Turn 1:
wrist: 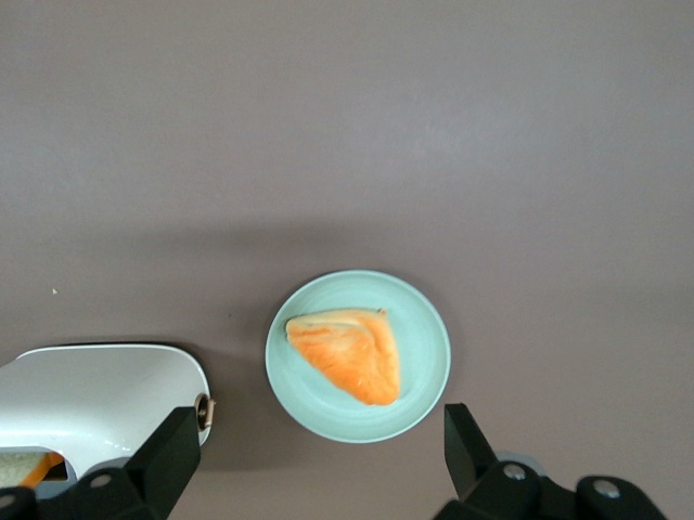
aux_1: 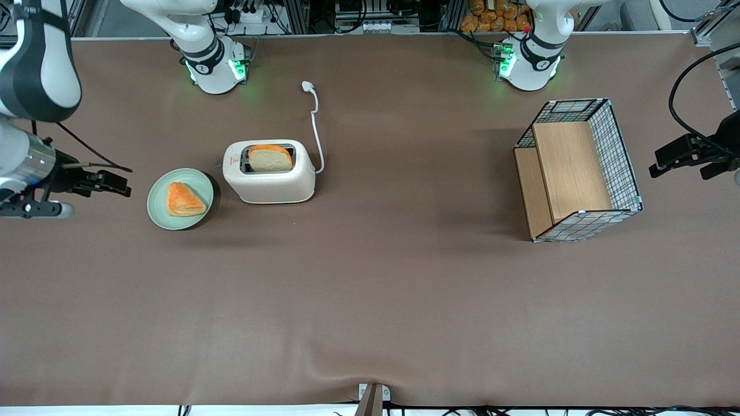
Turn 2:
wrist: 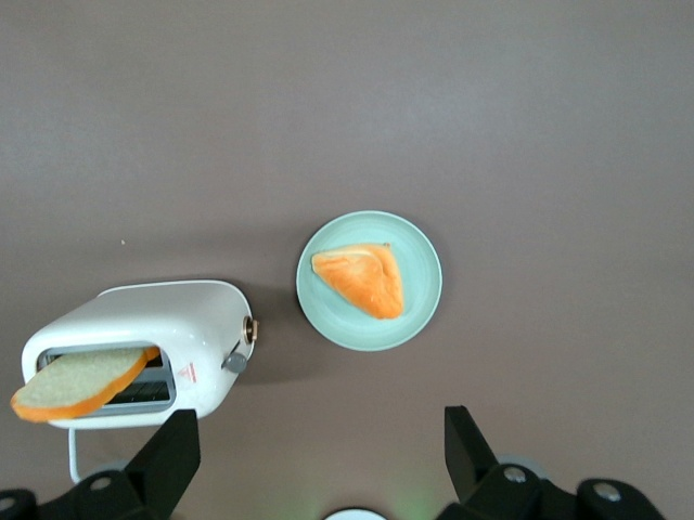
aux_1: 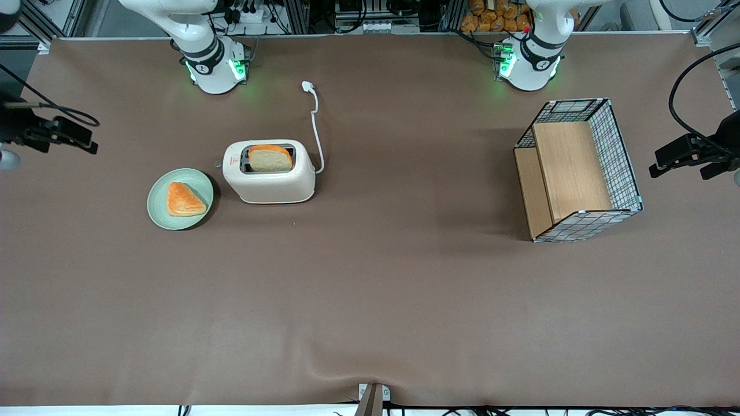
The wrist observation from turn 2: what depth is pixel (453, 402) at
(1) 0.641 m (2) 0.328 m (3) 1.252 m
(1)
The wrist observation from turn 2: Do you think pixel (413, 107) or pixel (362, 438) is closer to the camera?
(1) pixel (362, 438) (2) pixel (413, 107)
(2)
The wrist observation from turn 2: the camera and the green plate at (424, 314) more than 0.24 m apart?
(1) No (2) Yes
(2)
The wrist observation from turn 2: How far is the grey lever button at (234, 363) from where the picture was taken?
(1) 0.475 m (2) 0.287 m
(1)
